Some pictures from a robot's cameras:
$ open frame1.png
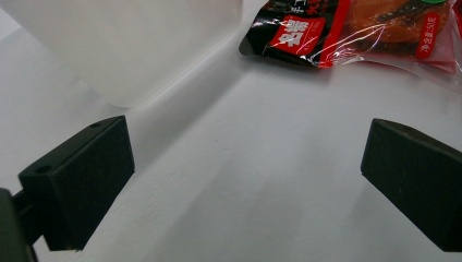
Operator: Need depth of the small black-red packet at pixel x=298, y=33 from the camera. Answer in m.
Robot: 0.18 m
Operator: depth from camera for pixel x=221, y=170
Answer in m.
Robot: 0.14 m
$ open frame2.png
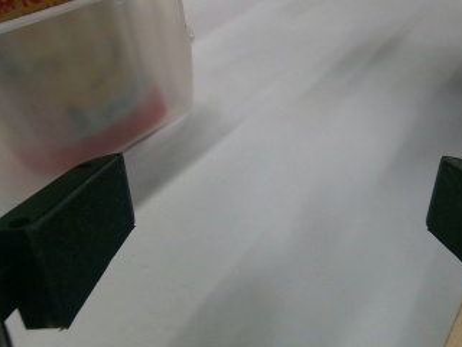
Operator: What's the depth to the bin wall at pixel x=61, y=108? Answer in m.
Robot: 0.15 m
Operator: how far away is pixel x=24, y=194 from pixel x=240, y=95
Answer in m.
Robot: 0.15 m
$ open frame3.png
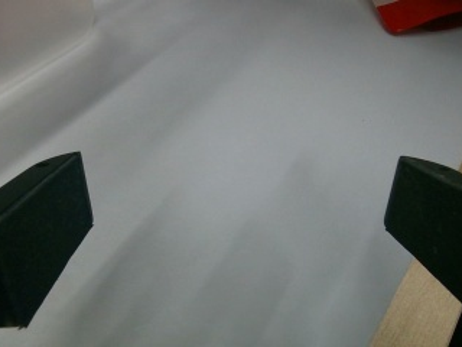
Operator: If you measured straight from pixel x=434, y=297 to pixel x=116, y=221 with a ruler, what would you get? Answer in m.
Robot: 0.13 m
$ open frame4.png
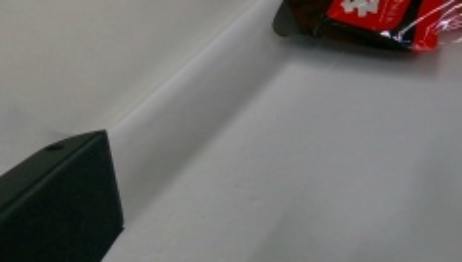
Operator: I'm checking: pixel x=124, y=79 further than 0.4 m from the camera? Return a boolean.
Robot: false
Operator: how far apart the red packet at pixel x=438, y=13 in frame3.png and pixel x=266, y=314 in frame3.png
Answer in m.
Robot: 0.20 m
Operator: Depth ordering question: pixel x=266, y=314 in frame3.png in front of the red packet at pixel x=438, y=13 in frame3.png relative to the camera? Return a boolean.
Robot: true
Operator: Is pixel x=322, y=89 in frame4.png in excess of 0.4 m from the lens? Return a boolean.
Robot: false
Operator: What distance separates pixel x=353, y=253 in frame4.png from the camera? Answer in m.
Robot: 0.13 m
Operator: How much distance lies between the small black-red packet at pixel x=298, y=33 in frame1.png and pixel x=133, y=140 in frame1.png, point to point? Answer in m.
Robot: 0.14 m
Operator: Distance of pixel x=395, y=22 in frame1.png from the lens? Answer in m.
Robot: 0.16 m
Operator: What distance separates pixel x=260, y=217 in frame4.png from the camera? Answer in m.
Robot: 0.14 m
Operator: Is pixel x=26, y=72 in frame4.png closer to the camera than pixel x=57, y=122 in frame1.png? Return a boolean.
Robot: true
